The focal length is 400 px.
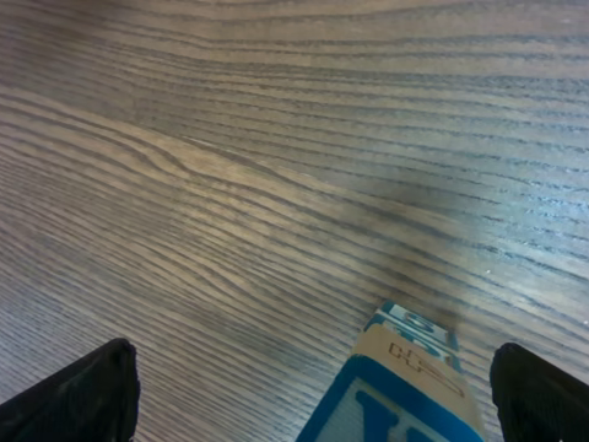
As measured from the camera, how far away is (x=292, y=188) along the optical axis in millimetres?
178

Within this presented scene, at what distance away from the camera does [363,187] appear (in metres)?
0.167

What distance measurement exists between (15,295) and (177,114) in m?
0.135

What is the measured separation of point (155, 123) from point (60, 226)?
7.7 cm

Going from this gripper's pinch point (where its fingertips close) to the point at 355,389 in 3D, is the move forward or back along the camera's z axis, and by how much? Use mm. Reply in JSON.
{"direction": "back", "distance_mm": 18}

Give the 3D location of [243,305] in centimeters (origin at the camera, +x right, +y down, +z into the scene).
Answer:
(-2.2, 3.8, 18.2)

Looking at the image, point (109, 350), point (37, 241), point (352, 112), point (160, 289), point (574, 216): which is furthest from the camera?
point (37, 241)

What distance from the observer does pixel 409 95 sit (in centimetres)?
16.4

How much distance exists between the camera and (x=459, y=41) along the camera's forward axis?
0.520ft

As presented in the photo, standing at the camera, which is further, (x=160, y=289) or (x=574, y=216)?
(x=160, y=289)

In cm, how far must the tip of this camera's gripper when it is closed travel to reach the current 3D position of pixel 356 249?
7.8

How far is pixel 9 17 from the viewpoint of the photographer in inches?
9.58

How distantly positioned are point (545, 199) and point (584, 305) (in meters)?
0.041

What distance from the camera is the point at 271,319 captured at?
0.177m

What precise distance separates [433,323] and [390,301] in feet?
0.062

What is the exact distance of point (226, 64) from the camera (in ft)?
0.635

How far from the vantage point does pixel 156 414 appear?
193 millimetres

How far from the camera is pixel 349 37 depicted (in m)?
0.174

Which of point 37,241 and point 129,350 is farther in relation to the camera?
point 37,241

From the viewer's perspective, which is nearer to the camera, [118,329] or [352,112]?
[352,112]

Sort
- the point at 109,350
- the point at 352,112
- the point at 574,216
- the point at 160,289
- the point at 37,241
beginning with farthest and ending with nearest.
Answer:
the point at 37,241 > the point at 160,289 > the point at 352,112 > the point at 574,216 > the point at 109,350

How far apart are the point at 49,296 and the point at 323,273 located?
0.151m

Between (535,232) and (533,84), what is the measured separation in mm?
58

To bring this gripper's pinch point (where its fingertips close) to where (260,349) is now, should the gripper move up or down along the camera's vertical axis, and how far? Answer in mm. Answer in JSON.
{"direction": "down", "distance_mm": 22}

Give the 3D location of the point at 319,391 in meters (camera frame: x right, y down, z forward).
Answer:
(0.011, 0.072, 0.168)

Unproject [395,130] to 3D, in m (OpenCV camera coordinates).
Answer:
(0.043, -0.038, 0.165)

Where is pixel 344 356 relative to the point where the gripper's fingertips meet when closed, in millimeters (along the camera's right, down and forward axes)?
(14, 22, 70)
